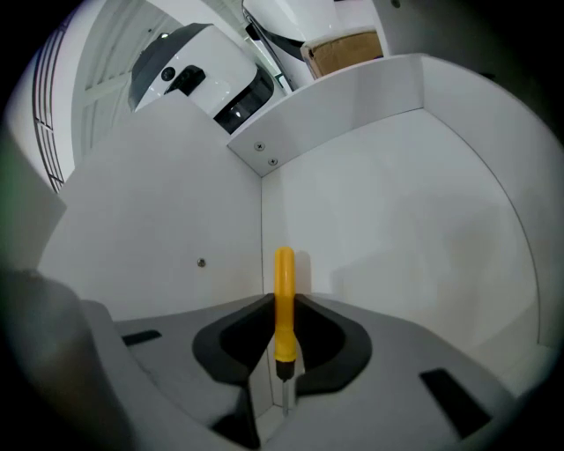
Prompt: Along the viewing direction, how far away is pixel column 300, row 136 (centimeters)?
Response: 15.4

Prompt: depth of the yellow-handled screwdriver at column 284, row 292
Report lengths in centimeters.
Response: 10.7

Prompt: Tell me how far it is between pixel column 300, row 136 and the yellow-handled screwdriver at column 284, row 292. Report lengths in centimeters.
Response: 18.1

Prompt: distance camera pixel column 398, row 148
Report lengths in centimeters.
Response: 10.5

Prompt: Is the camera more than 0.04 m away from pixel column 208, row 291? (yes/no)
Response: yes

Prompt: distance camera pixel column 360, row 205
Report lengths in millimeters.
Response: 111

